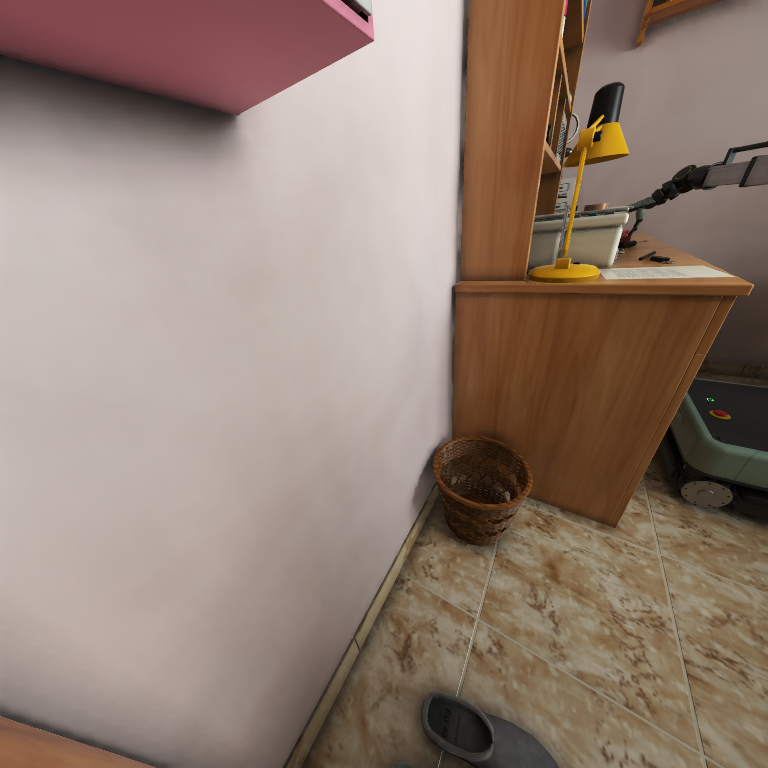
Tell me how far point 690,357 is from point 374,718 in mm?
1046

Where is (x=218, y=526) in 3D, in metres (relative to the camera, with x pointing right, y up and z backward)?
(-0.186, -0.160, -0.306)

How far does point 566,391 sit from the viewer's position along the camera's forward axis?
2.502 feet

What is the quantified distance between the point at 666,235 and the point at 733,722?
186.1cm

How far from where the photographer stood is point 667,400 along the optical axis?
651mm

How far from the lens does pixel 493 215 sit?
0.689 m

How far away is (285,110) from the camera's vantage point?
283 mm

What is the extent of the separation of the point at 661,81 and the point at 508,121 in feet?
4.528

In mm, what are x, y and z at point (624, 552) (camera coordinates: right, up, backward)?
(725, -508, -819)

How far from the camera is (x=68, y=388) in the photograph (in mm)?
190

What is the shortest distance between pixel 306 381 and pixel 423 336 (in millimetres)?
387

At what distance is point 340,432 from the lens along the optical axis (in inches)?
18.32

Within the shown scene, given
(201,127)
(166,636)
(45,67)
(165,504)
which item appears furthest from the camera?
(166,636)

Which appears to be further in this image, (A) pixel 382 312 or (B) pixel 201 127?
(A) pixel 382 312

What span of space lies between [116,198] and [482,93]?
0.763 metres

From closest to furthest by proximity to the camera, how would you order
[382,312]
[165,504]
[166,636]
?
[165,504]
[166,636]
[382,312]

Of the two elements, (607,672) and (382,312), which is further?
(607,672)

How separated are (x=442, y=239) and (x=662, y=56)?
1.589 m

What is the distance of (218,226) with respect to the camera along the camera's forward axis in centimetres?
25.0

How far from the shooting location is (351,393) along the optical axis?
18.56 inches

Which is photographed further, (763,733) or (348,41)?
(763,733)

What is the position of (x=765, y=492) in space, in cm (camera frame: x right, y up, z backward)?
(115.1, -32.7, -82.0)

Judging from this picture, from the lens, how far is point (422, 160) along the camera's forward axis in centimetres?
52.7
